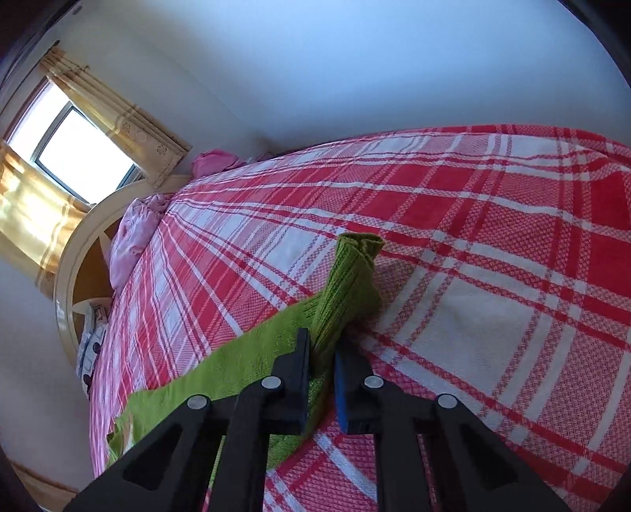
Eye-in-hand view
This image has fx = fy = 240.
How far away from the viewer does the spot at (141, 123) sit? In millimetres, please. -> 1027
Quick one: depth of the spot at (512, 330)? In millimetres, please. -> 87
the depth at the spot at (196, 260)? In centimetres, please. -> 36
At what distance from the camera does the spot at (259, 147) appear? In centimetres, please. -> 176
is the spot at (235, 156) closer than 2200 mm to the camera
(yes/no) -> yes
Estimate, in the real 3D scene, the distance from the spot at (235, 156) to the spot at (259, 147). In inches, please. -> 17
